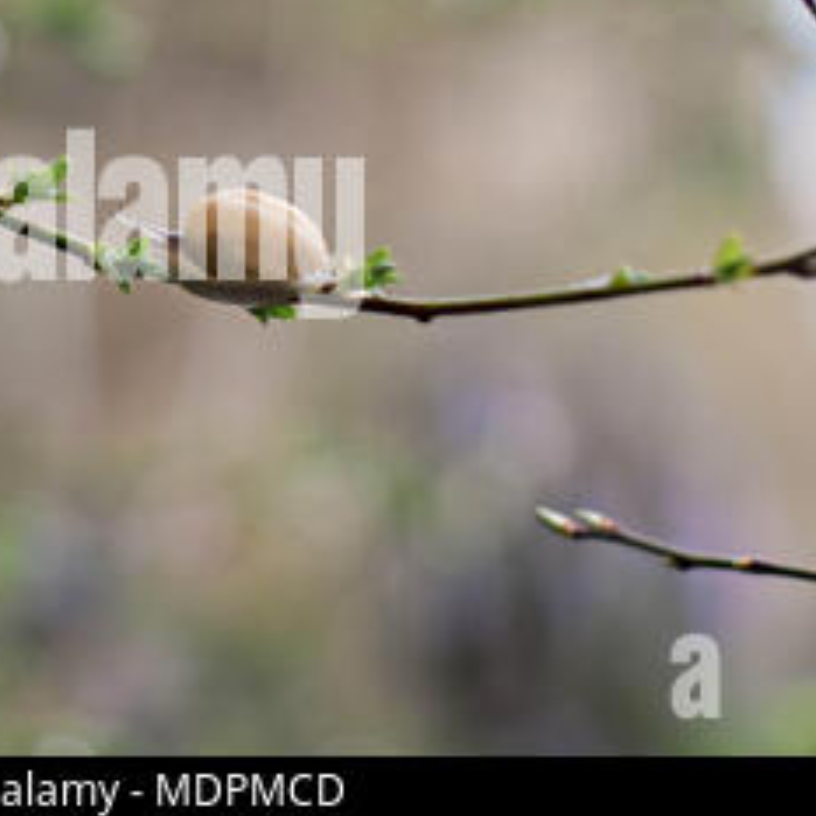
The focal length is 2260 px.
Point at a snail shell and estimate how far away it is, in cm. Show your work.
Position in the image: (250, 250)
Edge pixels: (180, 239), (330, 260)
Apparent size = sqrt((330 - 180)^2 + (260 - 239)^2) = 151 px
Actual size: about 1.8 cm
Depth = focal length * actual size / apparent size = 2260 * 1.8 / 151 = 26.9 cm
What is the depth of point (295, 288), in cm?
26.5
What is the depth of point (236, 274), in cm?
26.4
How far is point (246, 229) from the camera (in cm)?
26.5
